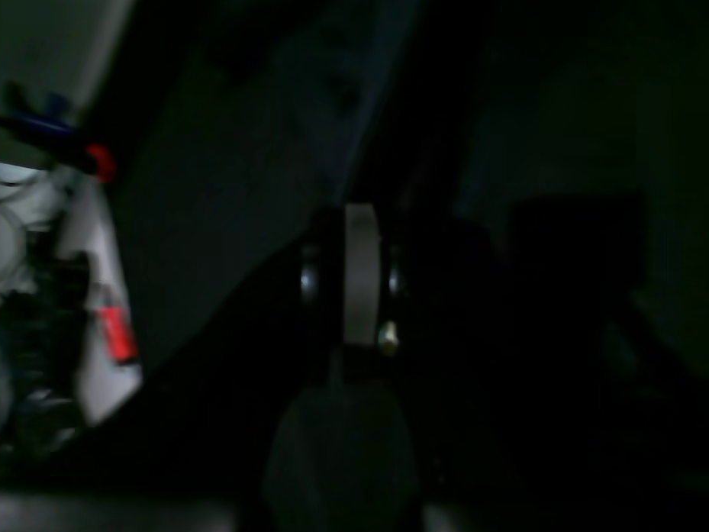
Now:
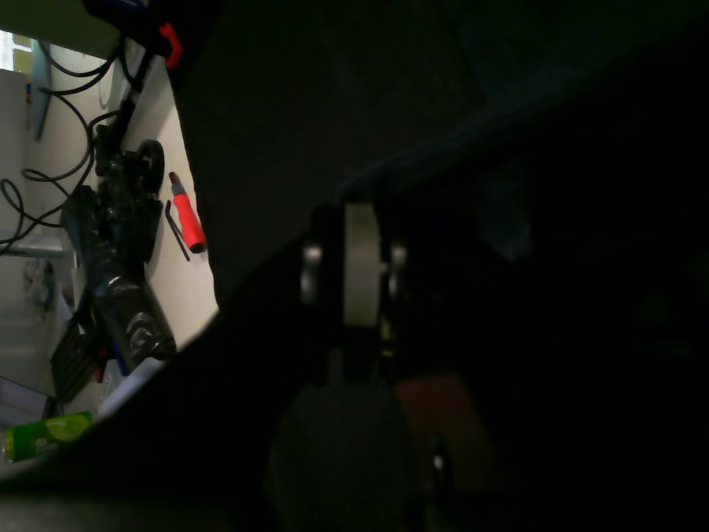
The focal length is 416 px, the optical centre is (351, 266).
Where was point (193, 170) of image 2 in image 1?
[125, 279]
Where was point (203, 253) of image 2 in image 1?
[135, 365]
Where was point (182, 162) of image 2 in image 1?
[114, 271]
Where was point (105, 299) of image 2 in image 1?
[32, 415]
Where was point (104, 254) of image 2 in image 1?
[33, 365]
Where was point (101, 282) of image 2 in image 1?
[29, 396]
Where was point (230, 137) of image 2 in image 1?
[154, 252]
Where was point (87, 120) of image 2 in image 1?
[17, 225]
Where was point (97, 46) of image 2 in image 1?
[28, 159]
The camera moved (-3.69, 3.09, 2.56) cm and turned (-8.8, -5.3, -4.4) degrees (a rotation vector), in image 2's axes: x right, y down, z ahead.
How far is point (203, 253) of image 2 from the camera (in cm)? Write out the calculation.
Match in image 1: (135, 365)
Lens distortion: small
Without the rotation = (135, 365) rotated by (8.8, 5.3, 4.4) degrees = (182, 282)
Disparity in y = 282 - 253 = 29 px
Pixels from centre = 282 - 266 = 16 px
Depth = (focal length · move down - pixels from centre · move ahead) / disparity = (416 · 3.09 - 16 · 2.56) / 29 = (1285.44 - 40.96) / 29 = 1244.48 / 29 = 42.9 cm
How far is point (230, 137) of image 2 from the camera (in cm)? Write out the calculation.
Match in image 1: (154, 252)
Lens distortion: small
Without the rotation = (154, 252) rotated by (8.8, 5.3, 4.4) degrees = (200, 176)
Disparity in y = 176 - 137 = 39 px
Pixels from centre = 176 - 266 = -90 px
Depth = (focal length · move down - pixels from centre · move ahead) / disparity = (416 · 3.09 - (-90) · 2.56) / 39 = (1285.44 - (-230.4)) / 39 = 1515.84 / 39 = 38.9 cm
